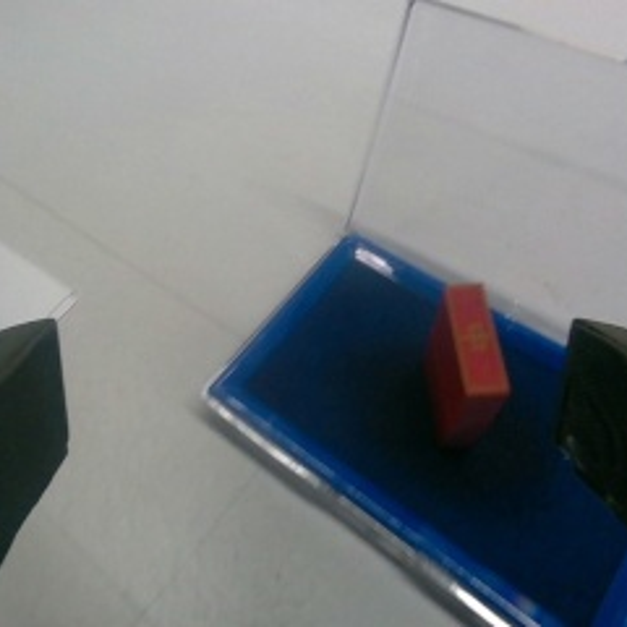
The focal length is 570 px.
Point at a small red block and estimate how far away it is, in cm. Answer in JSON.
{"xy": [468, 377], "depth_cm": 13.8}
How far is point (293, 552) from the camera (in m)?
0.176
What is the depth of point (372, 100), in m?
0.282
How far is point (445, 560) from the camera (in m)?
0.156
